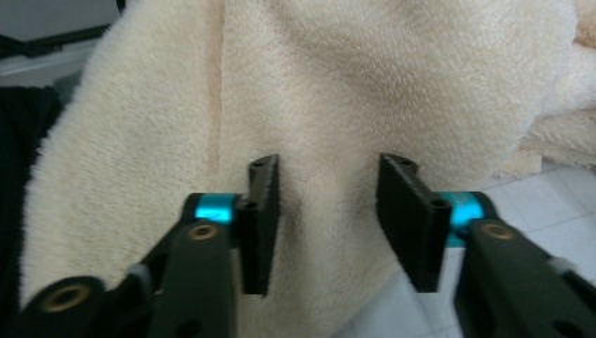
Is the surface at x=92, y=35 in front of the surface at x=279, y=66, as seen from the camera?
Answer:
no
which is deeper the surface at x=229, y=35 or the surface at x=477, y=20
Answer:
the surface at x=229, y=35
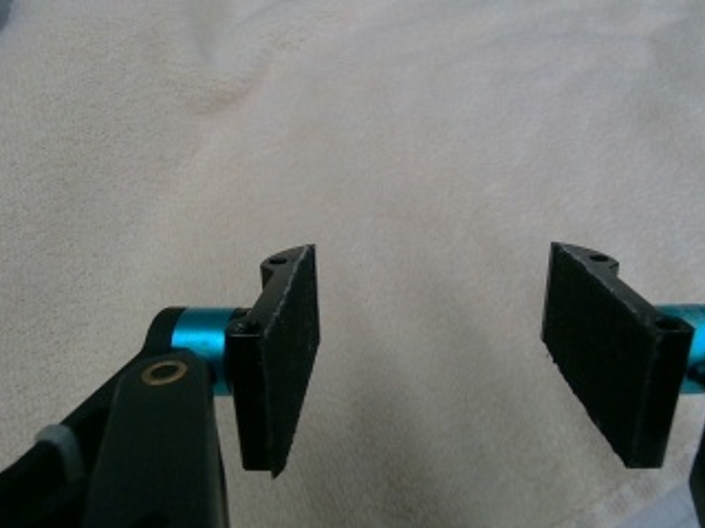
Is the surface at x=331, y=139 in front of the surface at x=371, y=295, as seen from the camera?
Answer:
no
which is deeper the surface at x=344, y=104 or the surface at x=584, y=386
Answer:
the surface at x=344, y=104
